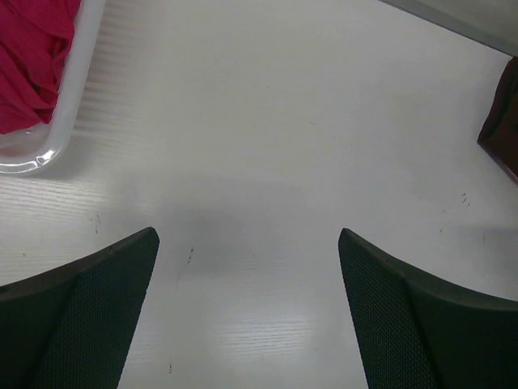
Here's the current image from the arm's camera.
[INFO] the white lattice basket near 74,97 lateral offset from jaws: left: 13 cm
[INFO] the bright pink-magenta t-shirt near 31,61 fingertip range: 26 cm
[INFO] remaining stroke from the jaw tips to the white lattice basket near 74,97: 13 cm
